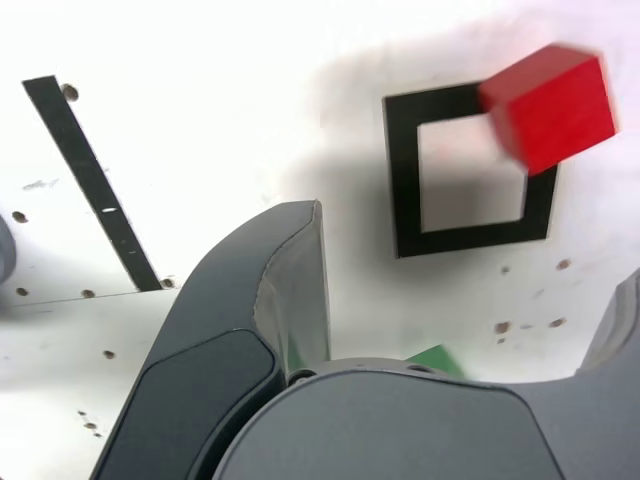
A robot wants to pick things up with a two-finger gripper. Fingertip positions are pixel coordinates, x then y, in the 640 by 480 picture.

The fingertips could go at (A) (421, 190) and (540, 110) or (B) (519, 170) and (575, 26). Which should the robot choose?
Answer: B

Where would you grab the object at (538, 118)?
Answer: [[471, 148], [606, 53]]

